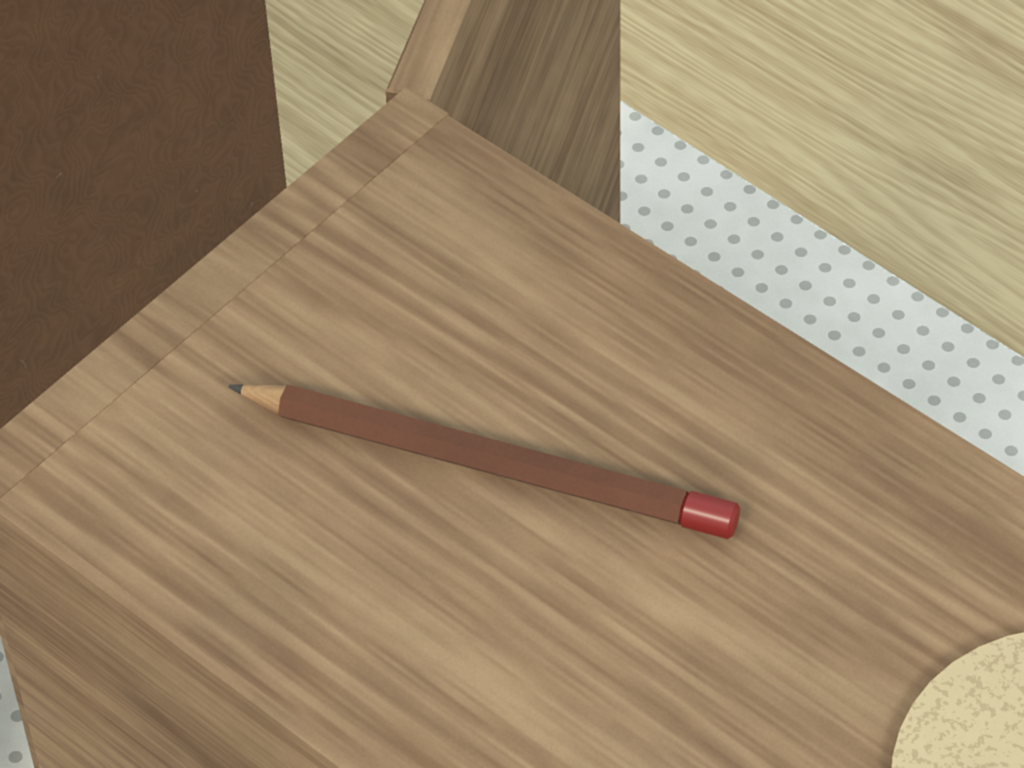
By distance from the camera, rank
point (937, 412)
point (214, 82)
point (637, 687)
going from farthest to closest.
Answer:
point (214, 82)
point (937, 412)
point (637, 687)

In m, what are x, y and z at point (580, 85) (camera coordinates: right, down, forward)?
(0.025, -0.110, 1.243)

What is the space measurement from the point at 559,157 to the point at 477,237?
25.5 cm

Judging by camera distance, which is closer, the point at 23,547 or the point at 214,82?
the point at 23,547

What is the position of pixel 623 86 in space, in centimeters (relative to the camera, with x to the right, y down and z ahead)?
(7.7, -20.6, 233.7)

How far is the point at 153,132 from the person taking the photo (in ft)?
5.292

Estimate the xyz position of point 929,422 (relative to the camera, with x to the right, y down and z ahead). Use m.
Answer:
(0.116, 0.011, 0.937)

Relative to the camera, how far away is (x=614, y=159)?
1.343 metres

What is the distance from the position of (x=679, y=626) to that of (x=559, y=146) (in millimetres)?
366

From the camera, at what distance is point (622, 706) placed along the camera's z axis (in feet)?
2.891

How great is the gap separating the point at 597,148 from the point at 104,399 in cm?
39.5

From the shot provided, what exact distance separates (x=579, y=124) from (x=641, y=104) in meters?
1.076

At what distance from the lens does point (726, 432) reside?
0.936 meters

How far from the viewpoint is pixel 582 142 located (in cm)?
127.0

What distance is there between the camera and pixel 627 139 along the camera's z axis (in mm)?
1422

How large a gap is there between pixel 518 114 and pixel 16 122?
0.441m

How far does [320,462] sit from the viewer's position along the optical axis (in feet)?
3.062

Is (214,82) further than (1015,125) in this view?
No

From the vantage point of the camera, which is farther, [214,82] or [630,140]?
[214,82]

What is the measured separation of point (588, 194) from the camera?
4.277 feet

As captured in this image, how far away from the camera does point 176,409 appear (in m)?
0.946

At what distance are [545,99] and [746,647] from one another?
13.53 inches

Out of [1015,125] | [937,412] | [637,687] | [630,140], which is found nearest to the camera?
[637,687]
